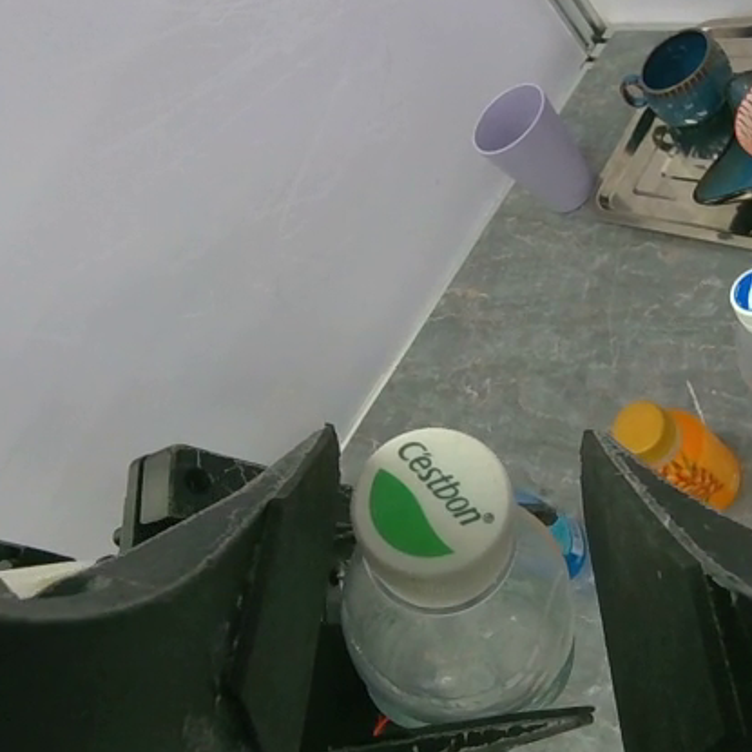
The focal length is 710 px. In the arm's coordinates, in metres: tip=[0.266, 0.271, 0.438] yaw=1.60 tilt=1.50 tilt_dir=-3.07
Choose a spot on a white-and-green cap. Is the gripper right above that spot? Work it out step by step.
White-and-green cap: at (433, 510)
Spot straight below the gripper: (460, 446)
Error right in the picture ≈ -0.004 m
Error up in the picture ≈ -0.014 m
Picture right, in the arm's axes = (cos(yaw), sin(yaw)) = (cos(1.60), sin(1.60)) = (-0.029, 1.000)
Picture up, in the arm's axes = (-sin(yaw), cos(yaw)) = (-1.000, -0.029)
Move = error right · picture right + error up · picture up = -0.004 · (-0.029, 1.000) + (-0.014) · (-1.000, -0.029) = (0.014, -0.004) m
New position = tip + move = (0.266, 0.271) + (0.014, -0.004) = (0.280, 0.267) m
Length of the move = √(0.014² + (-0.004)²) = 0.015 m
Lined up (within 0.02 m)? 0.015 < 0.02, so yes
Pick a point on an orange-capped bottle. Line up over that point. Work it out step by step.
Orange-capped bottle: at (673, 441)
Spot straight below the gripper: (460, 446)
Error right in the picture ≈ -0.060 m, after correcting for the viewing angle (in raw pixels, the point is right of the landing spot)
Error up in the picture ≈ 0.153 m
Picture right, in the arm's axes = (cos(yaw), sin(yaw)) = (cos(1.60), sin(1.60)) = (-0.029, 1.000)
Picture up, in the arm's axes = (-sin(yaw), cos(yaw)) = (-1.000, -0.029)
Move = error right · picture right + error up · picture up = -0.060 · (-0.029, 1.000) + 0.153 · (-1.000, -0.029) = (-0.151, -0.064) m
New position = tip + move = (0.266, 0.271) + (-0.151, -0.064) = (0.115, 0.207) m
Length of the move = √((-0.151)² + (-0.064)²) = 0.164 m
Lined up already (within 0.02 m)? 0.164 ≥ 0.02, so no
